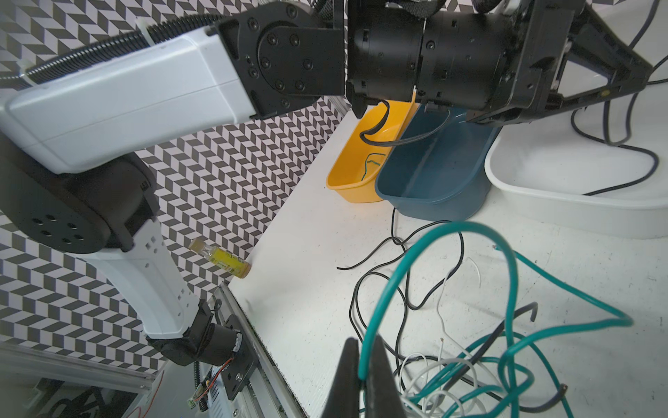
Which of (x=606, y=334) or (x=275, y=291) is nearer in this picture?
(x=606, y=334)

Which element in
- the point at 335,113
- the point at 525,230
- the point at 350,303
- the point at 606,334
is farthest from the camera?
the point at 335,113

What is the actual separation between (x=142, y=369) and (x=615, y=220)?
96.8 cm

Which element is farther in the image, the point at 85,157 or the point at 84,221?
the point at 84,221

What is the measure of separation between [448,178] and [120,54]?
0.387 meters

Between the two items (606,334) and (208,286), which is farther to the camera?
(208,286)

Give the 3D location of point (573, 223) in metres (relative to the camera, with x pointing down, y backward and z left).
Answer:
(0.007, -0.224, -0.211)

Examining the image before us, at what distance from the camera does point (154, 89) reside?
16.3 cm

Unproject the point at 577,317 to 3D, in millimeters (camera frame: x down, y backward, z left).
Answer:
(79, -193, -185)

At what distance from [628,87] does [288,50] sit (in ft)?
0.793

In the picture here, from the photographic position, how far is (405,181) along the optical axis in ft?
1.389

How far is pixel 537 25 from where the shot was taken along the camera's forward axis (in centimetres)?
13.7

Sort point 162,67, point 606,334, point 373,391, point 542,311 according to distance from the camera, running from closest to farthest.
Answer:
point 373,391 → point 162,67 → point 606,334 → point 542,311

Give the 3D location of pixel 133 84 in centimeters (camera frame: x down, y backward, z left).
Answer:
(-8.5, -16.1, 15.2)

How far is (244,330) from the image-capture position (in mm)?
485

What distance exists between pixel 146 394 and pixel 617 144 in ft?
3.435

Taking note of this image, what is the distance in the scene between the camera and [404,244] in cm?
36.7

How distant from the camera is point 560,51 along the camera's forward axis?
14.3 centimetres

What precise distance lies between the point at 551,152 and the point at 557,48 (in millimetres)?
186

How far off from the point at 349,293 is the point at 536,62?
33.9cm

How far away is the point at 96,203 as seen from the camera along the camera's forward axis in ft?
0.750

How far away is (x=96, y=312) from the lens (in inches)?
21.90

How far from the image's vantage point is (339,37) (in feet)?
0.502
